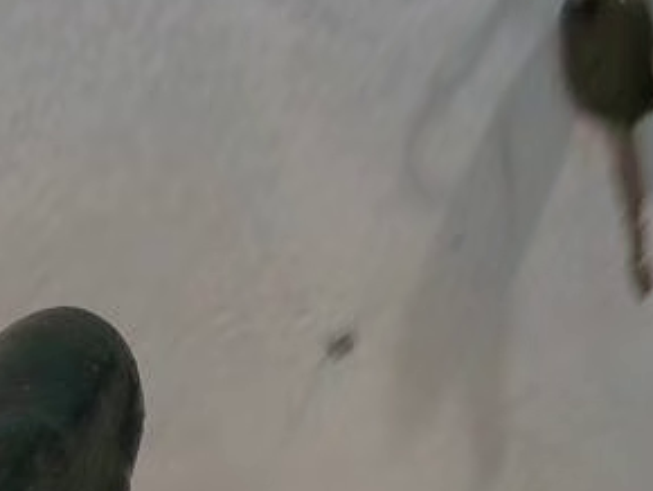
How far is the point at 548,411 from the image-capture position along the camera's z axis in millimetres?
279

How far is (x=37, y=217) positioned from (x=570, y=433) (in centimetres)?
17.2

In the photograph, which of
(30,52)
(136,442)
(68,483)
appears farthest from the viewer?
(30,52)

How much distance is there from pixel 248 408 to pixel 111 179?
7.7 centimetres

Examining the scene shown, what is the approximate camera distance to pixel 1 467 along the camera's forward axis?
0.071 m

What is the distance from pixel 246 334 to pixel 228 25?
0.279 feet

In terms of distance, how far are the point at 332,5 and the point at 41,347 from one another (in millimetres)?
166

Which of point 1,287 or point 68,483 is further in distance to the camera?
point 1,287

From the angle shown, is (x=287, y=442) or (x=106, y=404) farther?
(x=287, y=442)

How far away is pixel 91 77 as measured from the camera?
24.4 centimetres

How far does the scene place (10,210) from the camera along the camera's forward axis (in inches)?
10.08

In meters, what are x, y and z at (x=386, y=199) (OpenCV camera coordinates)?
(0.017, -0.012, 0.256)

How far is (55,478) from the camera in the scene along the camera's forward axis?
0.247 feet

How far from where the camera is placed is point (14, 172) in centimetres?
25.3

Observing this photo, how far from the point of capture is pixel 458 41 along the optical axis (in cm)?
24.3

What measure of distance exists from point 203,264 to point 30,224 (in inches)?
1.91

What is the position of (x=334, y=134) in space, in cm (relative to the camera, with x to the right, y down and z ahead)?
(0.2, -2.9, 24.9)

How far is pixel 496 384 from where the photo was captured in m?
0.275

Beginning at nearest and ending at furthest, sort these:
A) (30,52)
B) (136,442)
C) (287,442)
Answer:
1. (136,442)
2. (30,52)
3. (287,442)

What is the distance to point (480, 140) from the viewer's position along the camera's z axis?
25.3 centimetres

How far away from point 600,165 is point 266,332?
105mm

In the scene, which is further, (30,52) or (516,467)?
(516,467)

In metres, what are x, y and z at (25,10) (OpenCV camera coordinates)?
(-0.075, -0.058, 0.239)
